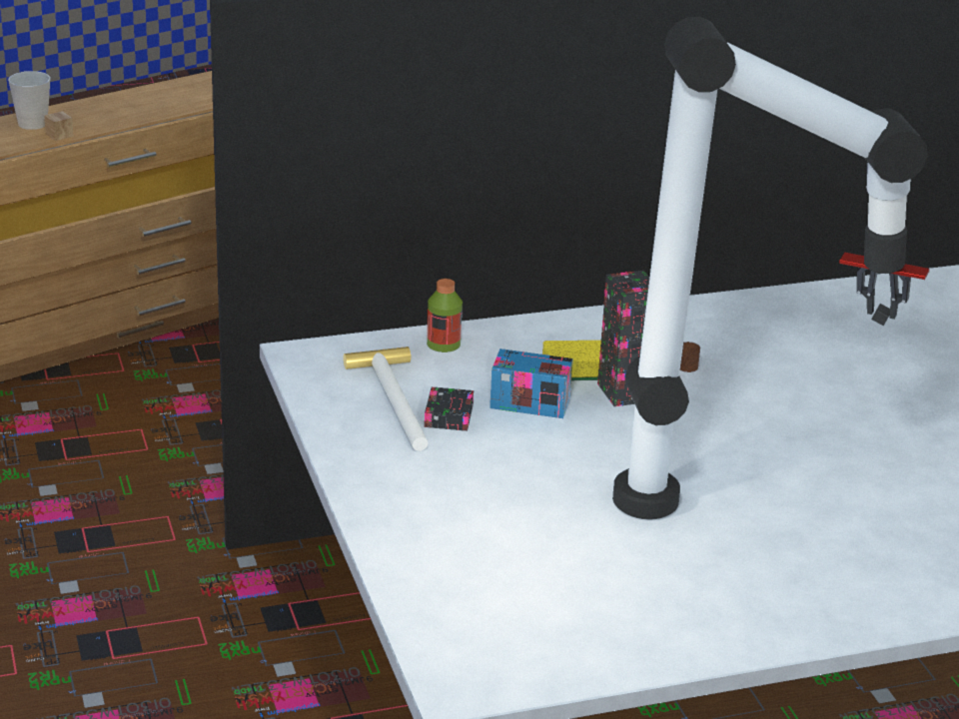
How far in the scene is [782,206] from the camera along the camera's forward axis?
3.91 m

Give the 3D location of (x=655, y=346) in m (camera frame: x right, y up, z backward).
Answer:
(0.251, 0.019, -2.797)

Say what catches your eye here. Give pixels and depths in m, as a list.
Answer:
- box (530, 383): 3.141 m

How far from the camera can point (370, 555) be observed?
9.223 ft

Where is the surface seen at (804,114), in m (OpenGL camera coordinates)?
(0.436, 0.329, -2.631)

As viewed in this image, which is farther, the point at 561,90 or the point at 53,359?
the point at 53,359

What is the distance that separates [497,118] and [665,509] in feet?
3.28

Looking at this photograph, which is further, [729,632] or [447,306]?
[447,306]

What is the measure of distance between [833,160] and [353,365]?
118.0 centimetres

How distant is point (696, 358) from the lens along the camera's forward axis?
330.0cm

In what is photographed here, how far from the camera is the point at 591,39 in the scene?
11.806 feet

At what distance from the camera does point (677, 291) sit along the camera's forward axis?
275.2 centimetres

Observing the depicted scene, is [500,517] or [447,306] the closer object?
[500,517]

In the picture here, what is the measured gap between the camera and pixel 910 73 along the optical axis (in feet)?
12.61

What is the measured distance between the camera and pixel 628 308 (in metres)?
3.11

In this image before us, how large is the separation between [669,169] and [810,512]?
614 millimetres

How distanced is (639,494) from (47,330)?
72.84 inches

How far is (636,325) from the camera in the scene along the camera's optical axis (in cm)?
313.3
